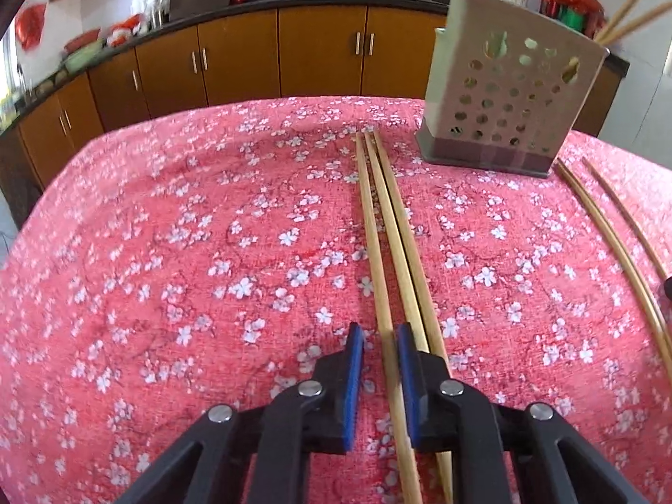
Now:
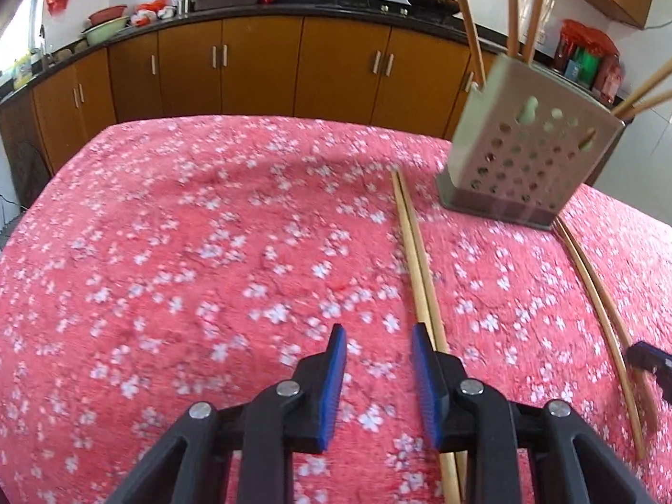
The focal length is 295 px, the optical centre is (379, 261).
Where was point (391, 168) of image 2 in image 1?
[365, 130]
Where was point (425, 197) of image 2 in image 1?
[404, 154]
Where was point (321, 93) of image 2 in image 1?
[306, 81]
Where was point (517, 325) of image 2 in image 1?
[518, 277]
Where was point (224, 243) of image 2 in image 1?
[191, 225]
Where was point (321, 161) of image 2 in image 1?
[292, 133]
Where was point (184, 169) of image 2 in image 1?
[157, 164]
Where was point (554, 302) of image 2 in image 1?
[560, 249]
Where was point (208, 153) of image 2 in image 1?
[180, 145]
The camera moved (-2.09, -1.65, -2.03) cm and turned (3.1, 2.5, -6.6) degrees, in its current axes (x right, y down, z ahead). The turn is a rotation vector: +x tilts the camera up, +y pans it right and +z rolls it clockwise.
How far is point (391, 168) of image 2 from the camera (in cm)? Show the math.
Same point in image 1: (365, 130)
Lens distortion: too large to triangulate
Depth by eye ≈ 27.3 cm
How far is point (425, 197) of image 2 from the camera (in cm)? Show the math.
Same point in image 1: (404, 154)
Lens distortion: small
Corrected for the turn = (404, 154) rotated by (-3.1, -2.5, 6.6) degrees = (402, 175)
Shift in x = 402 - 425 = -23 px
Pixels from centre = 402 - 379 = 23 px
Depth = (focal length × move right - pixels from centre × move ahead) / shift = (295 × (-2.09) - 23 × (-2.03)) / (-23) = (-616.55 - (-46.69)) / (-23) = -569.86 / (-23) = 24.8 cm
